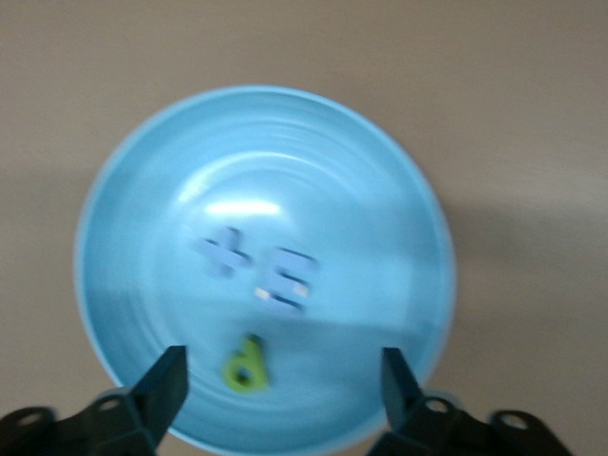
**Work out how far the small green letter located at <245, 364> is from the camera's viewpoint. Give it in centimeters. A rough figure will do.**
About 21cm.

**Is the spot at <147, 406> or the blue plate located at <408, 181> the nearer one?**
The nearer one is the spot at <147, 406>.

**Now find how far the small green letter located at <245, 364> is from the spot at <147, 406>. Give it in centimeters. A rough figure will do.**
Close to 10cm.

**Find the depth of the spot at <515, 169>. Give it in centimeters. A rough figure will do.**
Close to 20cm.

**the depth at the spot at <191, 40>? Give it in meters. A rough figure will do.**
Depth: 0.21m.

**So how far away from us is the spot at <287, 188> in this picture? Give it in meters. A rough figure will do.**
Depth: 0.21m.

